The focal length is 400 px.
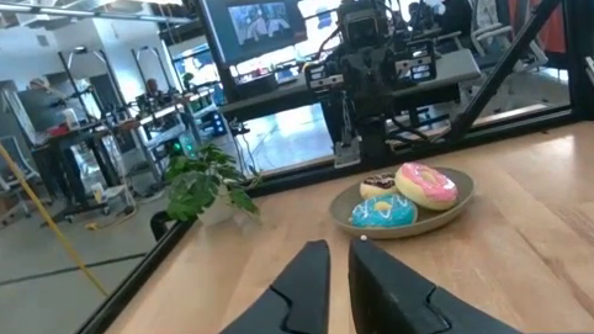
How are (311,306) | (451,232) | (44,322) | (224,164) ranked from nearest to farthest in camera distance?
(311,306)
(451,232)
(224,164)
(44,322)

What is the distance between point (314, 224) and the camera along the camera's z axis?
0.58 m

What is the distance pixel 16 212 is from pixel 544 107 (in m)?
5.34

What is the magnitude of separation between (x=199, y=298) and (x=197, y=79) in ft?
14.54

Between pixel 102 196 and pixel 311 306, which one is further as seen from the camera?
pixel 102 196

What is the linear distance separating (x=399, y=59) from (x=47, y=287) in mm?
2798

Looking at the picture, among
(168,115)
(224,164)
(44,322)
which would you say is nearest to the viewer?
(224,164)

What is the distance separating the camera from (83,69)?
14.653 feet

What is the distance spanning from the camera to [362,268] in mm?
87

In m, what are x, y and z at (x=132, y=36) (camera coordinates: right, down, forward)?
(-1.913, -1.516, 4.662)

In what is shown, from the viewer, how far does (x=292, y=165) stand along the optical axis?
0.85 metres

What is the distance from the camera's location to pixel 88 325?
459mm

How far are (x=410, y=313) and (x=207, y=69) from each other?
4850mm

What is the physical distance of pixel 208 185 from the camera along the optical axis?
657 millimetres

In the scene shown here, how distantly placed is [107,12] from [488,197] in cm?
506.3

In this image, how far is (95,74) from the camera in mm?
4477

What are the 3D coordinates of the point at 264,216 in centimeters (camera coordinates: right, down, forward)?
(-5.5, 8.3, 67.1)

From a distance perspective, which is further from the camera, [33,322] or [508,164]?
[33,322]

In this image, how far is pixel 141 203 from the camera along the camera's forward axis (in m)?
3.82

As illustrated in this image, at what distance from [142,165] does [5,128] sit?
5.212 feet

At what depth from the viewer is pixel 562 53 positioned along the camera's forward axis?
0.68m

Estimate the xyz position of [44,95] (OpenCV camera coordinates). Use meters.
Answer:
(-2.607, -0.738, 4.113)
